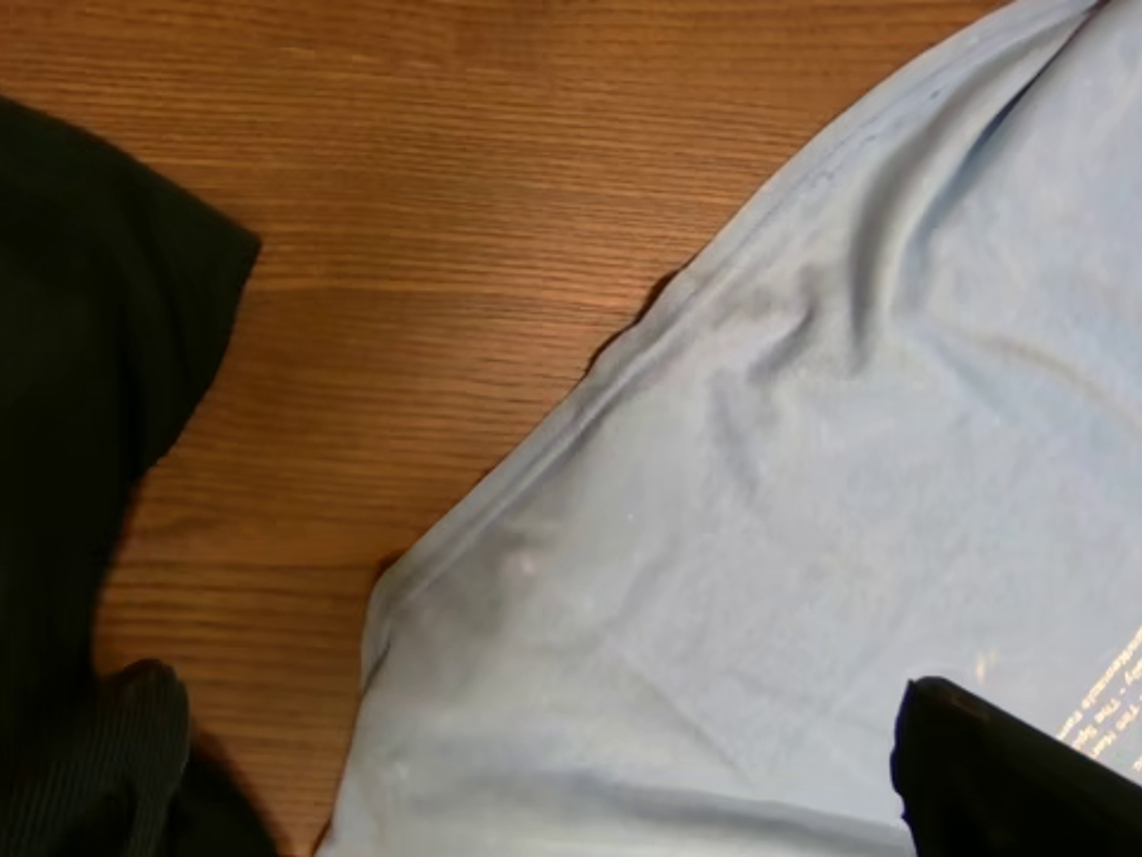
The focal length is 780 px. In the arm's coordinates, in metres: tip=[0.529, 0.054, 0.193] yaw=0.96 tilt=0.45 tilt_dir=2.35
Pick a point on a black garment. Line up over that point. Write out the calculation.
Black garment: pixel (10, 274)
Going straight down, the gripper lands at: (497, 510)
Offset right in the picture ≈ -0.168 m
Offset up in the picture ≈ 0.081 m
Picture right, in the arm's axes = (cos(yaw), sin(yaw)) = (cos(0.96), sin(0.96)) = (0.574, 0.819)
Picture up, in the arm's axes = (-sin(yaw), cos(yaw)) = (-0.819, 0.574)
Move = offset right × picture right + offset up × picture up = -0.168 × (0.574, 0.819) + 0.081 × (-0.819, 0.574) = (-0.163, -0.091) m
Target = tip + move = (0.529, 0.054) + (-0.163, -0.091) = (0.366, -0.037) m
Distance to move = √((-0.163)² + (-0.091)²) = 0.187 m
Lined up already (within 0.02 m)? 0.187 ≥ 0.02, so no
